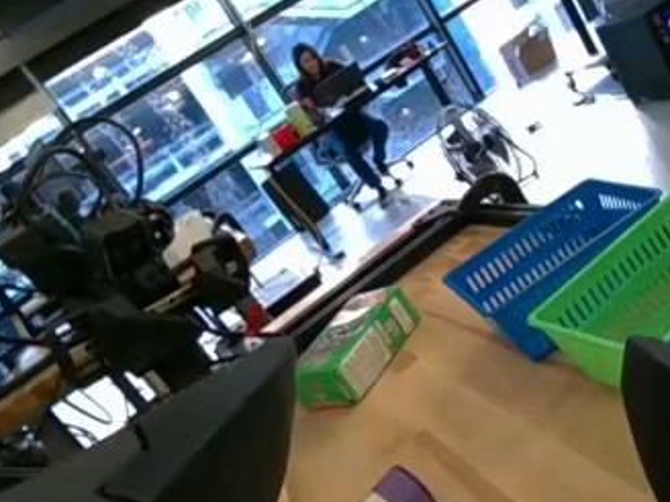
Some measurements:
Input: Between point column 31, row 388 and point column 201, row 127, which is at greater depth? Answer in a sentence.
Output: Between point column 31, row 388 and point column 201, row 127, the greater distance from the camera belongs to point column 201, row 127.
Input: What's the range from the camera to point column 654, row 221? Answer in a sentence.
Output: From the viewpoint of this photo, point column 654, row 221 is 1.4 feet away.
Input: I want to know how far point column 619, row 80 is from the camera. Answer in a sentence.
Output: Point column 619, row 80 is at a depth of 11.6 feet.
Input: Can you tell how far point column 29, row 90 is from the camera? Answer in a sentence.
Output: The picture puts point column 29, row 90 at a depth of 13.1 feet.
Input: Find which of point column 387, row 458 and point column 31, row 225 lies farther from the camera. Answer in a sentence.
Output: Of point column 387, row 458 and point column 31, row 225, the one farther from the camera is point column 31, row 225.
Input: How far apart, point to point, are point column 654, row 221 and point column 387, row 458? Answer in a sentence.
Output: The distance from point column 654, row 221 to point column 387, row 458 is 0.8 feet.
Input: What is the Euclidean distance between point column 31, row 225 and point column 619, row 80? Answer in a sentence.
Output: The actual distance between point column 31, row 225 and point column 619, row 80 is close to 11.8 feet.
